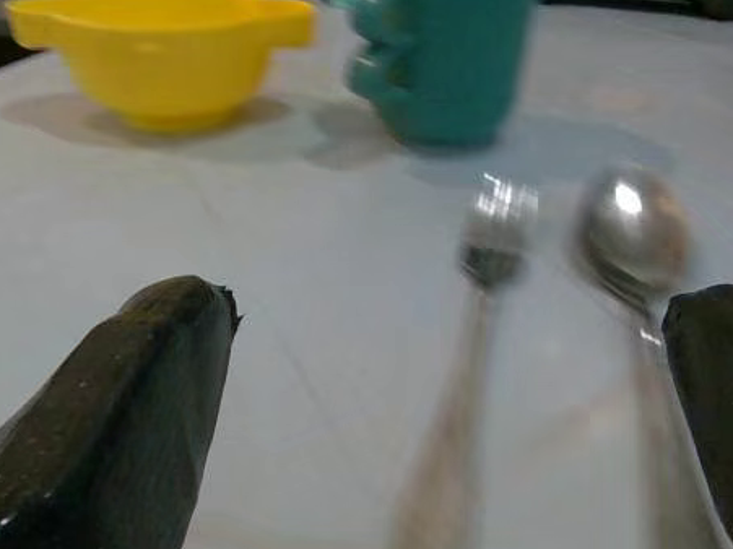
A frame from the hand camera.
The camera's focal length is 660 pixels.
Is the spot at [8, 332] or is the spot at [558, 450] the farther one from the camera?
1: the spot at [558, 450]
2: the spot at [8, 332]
2
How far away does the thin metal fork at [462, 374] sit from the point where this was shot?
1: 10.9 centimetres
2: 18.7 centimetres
2
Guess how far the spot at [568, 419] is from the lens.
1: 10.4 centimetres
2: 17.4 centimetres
2
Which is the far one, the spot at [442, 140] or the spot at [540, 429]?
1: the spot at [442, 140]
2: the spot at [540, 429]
1
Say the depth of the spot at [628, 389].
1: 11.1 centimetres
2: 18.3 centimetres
2
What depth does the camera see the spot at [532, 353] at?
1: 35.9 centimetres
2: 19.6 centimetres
2
